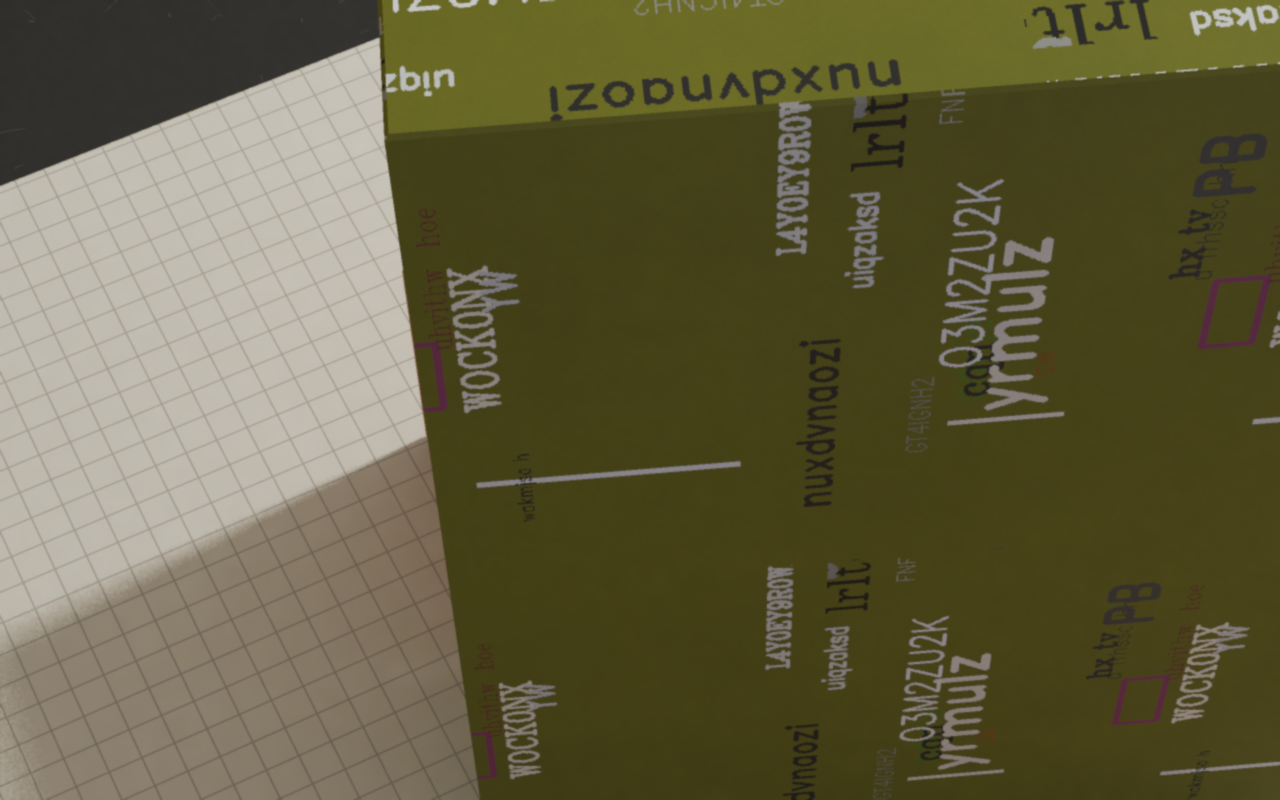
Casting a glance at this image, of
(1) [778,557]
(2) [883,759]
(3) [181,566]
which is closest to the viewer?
(1) [778,557]

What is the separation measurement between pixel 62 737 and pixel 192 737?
0.03 metres

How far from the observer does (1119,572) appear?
617mm

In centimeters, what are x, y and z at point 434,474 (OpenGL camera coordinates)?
(-3.8, -1.4, -56.6)

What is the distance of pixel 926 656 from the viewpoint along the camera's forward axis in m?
0.64

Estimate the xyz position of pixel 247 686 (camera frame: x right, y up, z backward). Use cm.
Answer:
(-9.5, -6.9, -74.7)

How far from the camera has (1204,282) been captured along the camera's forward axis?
1.755ft

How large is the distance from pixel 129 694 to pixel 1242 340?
314 millimetres

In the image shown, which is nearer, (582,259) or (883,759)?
(582,259)

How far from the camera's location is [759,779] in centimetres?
68.0

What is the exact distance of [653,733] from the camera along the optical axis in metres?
0.66

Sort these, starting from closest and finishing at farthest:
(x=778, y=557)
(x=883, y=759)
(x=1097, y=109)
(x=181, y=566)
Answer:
(x=1097, y=109) < (x=778, y=557) < (x=883, y=759) < (x=181, y=566)

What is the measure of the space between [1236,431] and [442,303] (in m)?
0.16

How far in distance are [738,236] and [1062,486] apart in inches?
4.25

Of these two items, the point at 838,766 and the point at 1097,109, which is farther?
the point at 838,766

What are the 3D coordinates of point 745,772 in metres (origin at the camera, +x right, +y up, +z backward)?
(0.023, -0.082, -0.677)

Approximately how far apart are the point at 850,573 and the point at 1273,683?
0.368 ft

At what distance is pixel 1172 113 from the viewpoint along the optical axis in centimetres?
49.5

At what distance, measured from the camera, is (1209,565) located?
0.62 m

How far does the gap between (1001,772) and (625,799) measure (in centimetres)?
8.4

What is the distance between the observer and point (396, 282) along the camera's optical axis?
0.81m

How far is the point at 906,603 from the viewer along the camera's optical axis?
0.62m

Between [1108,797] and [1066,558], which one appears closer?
[1066,558]
